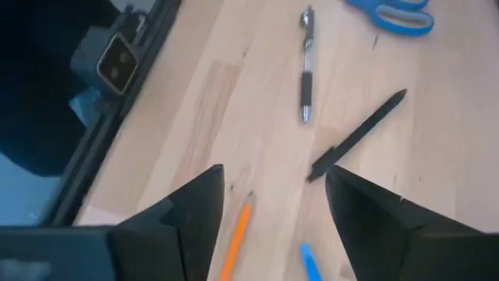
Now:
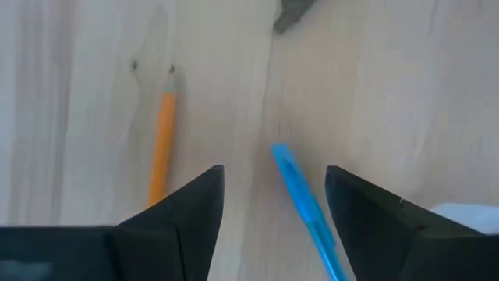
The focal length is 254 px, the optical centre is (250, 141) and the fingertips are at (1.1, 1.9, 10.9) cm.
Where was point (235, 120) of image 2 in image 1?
[280, 225]
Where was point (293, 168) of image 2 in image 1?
[312, 260]
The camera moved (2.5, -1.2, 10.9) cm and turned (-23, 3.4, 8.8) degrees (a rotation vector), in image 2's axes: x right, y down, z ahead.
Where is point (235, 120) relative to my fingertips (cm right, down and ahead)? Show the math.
Same point in image 1: (280, 225)
Lens distortion: small
With the camera's turn undone = (280, 225) rotated by (23, -3.4, -8.8) degrees = (268, 116)
Disparity in x = 268 - 235 = 33 px
Pixels from centre = 268 - 250 = 18 px
Depth = (focal length * move right - pixels from centre * move ahead) / disparity = (254 * 2.5 - 18 * 10.9) / 33 = (635 - 196.2) / 33 = 438.8 / 33 = 13.3 cm
Right of the camera = (x - centre x) * depth / focal length = (235 - 250) * 13.3 / 254 = -0.8 cm
Down from the camera = (y - centre y) * depth / focal length = (120 - 141) * 13.3 / 254 = -1.1 cm
From the fingertips = (right, down, depth) - fingertips = (-0.8, -1.1, 13.3) - (1.1, 1.9, 10.9) = (-1.9, -3.0, 2.4) cm
Between the fingers? no
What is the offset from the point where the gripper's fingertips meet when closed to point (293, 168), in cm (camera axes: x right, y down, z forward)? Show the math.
Same point in image 1: (312, 260)
Lens distortion: small
With the camera's turn undone = (312, 260) rotated by (23, -3.4, -8.8) degrees = (300, 142)
Disparity in y = 142 - 168 = -26 px
Pixels from centre = 142 - 141 = 1 px
Depth = (focal length * move down - pixels from centre * move ahead) / disparity = (254 * (-1.2) - 1 * 10.9) / (-26) = (-304.8 - 10.9) / (-26) = -315.7 / (-26) = 12.1 cm
Right of the camera = (x - centre x) * depth / focal length = (293 - 250) * 12.1 / 254 = 2.0 cm
Down from the camera = (y - centre y) * depth / focal length = (168 - 141) * 12.1 / 254 = 1.3 cm
From the fingertips = (right, down, depth) - fingertips = (2.0, 1.3, 12.1) - (1.1, 1.9, 10.9) = (0.9, -0.6, 1.2) cm
Between the fingers? maybe
